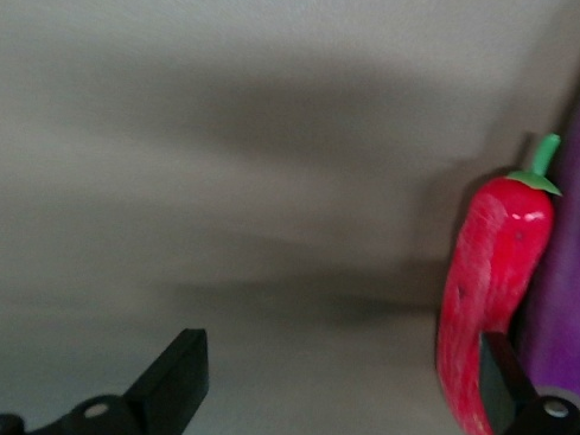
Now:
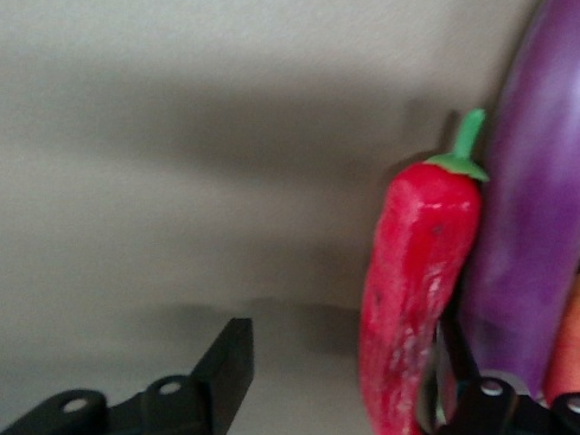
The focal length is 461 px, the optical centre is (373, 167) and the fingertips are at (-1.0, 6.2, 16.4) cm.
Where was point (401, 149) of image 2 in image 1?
[481, 165]
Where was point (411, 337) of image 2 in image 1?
[491, 325]
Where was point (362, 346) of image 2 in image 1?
[443, 332]
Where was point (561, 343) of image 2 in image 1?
out of view
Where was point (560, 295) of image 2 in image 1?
out of view
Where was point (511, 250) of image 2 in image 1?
out of view
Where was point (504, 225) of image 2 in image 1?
[574, 231]
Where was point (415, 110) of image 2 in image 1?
[494, 131]
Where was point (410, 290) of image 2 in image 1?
[493, 287]
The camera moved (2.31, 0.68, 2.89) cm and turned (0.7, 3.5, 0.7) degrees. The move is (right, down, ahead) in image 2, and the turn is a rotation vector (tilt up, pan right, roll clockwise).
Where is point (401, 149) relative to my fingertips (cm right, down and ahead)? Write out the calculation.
Match in image 1: (481, 165)
Lens distortion: small
Without the rotation = (481, 165) rotated by (-0.7, -3.5, -0.7) degrees = (452, 169)
Parallax in x = 452 − 401 = 51 px
Pixels from centre = 452 − 373 = 79 px
Depth = (focal length × move right − pixels from centre × move ahead) / parallax = (461 × 2.31 − 79 × 2.89) / 51 = (1064.91 − 228.31) / 51 = 836.6 / 51 = 16.4 cm
Right of the camera = (x − centre x) × depth / focal length = (401 − 373) × 16.4 / 461 = 1.0 cm
Down from the camera = (y − centre y) × depth / focal length = (149 − 167) × 16.4 / 461 = -0.6 cm
Offset = (right, down, depth) − fingertips = (1.0, -0.6, 16.4) − (-1.0, 6.2, 16.4) = (2.0, -6.8, 0.0) cm
If I closed now, would that point be between the fingertips? no
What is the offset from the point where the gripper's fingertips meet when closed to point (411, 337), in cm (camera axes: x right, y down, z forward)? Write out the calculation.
Match in image 1: (491, 325)
Lens distortion: small
Without the rotation = (491, 325) rotated by (-0.7, -3.5, -0.7) degrees = (464, 328)
Parallax in x = 464 − 411 = 53 px
Pixels from centre = 464 − 373 = 91 px
Depth = (focal length × move right − pixels from centre × move ahead) / parallax = (461 × 2.31 − 91 × 2.89) / 53 = (1064.91 − 262.99) / 53 = 801.92 / 53 = 15.1 cm
Right of the camera = (x − centre x) × depth / focal length = (411 − 373) × 15.1 / 461 = 1.2 cm
Down from the camera = (y − centre y) × depth / focal length = (337 − 167) × 15.1 / 461 = 5.6 cm
Offset = (right, down, depth) − fingertips = (1.2, 5.6, 15.1) − (-1.0, 6.2, 16.4) = (2.2, -0.6, -1.3) cm
If I closed now, would that point be between the fingertips? maybe
